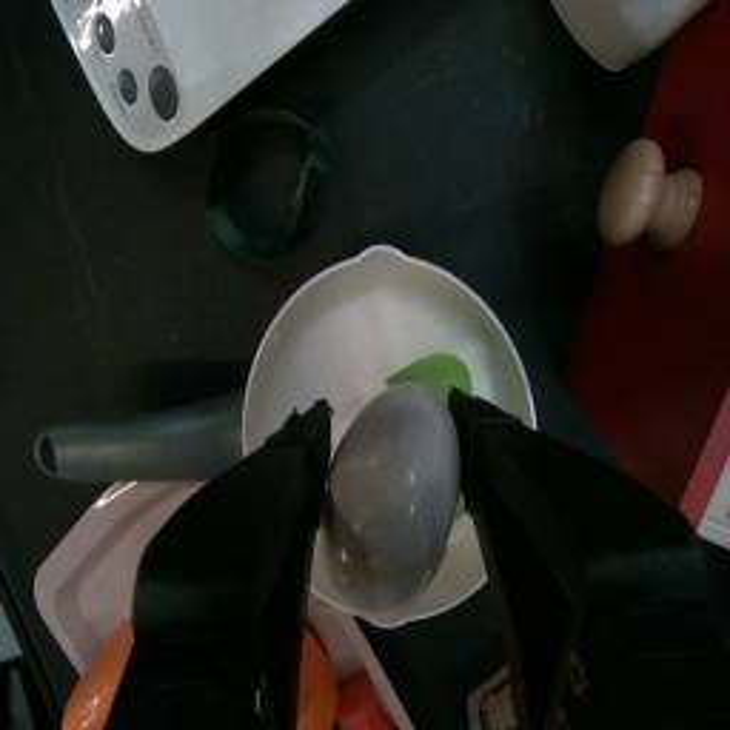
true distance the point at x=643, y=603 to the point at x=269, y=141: 18 cm.
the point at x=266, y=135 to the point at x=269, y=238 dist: 3 cm.
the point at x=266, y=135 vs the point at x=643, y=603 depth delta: 13 cm.
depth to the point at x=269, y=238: 20 cm.
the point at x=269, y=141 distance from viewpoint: 19 cm.
